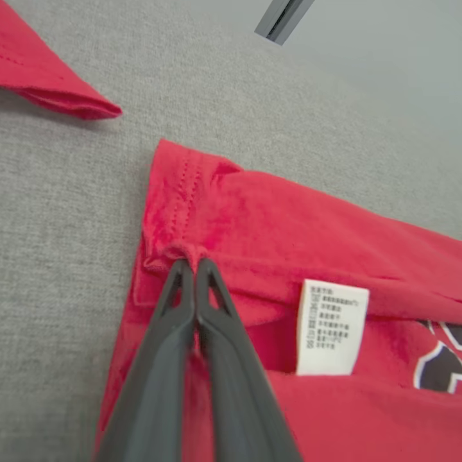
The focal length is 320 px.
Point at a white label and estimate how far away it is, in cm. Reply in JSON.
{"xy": [331, 328], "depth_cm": 11.2}
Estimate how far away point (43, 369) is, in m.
0.09
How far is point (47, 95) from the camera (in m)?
0.12
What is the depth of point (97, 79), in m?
0.15
